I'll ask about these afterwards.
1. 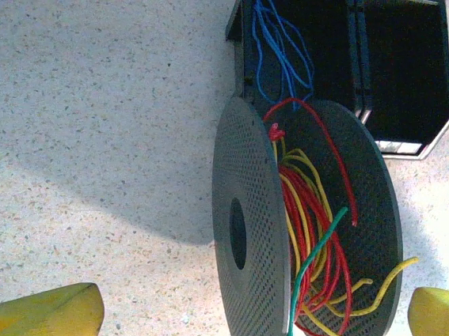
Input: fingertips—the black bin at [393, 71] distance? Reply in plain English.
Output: I'd put it at 16.5 inches.
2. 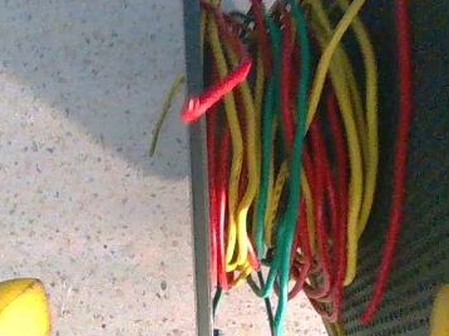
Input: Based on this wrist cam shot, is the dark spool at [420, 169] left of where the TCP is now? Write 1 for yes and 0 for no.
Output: 0
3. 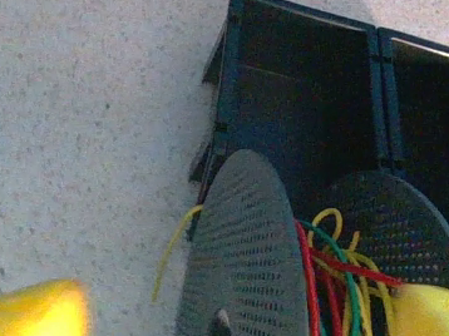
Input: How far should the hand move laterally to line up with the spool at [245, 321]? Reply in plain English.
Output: From here, 0.1 inches to the right.
